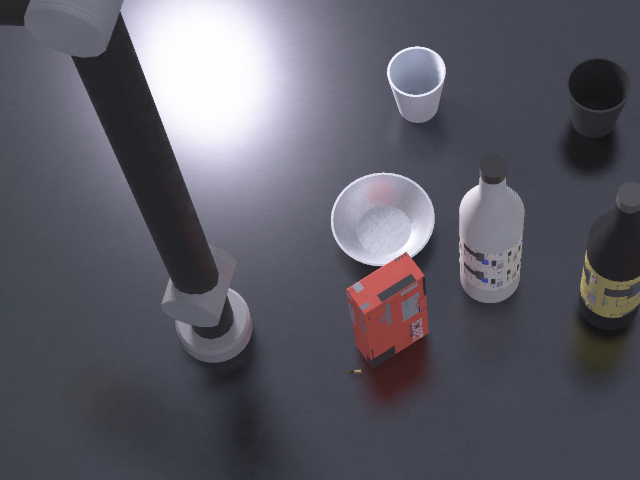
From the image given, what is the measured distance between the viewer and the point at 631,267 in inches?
70.11

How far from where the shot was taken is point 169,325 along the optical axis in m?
2.00

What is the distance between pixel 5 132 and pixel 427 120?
0.58 m

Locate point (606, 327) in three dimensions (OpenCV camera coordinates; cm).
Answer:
(35.7, 10.9, 194.4)

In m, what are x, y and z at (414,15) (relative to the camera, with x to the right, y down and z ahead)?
(0.131, -0.312, 2.172)

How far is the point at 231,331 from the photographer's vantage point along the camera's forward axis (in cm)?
195.5

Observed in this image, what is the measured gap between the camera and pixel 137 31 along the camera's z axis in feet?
7.22

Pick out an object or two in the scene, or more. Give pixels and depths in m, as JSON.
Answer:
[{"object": "bottle", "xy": [491, 234], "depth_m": 1.805}]

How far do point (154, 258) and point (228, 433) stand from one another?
0.865ft

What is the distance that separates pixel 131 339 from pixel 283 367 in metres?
0.20

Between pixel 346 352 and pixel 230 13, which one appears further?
pixel 230 13

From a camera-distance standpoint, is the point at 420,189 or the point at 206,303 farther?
the point at 420,189

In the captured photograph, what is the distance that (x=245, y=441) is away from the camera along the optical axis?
192.8 cm

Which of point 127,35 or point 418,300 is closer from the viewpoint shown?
point 127,35

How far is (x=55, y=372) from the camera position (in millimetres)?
1989

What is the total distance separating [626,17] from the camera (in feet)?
7.02

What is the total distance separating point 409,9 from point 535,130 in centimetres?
25.8

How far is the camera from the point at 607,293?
6.073 ft
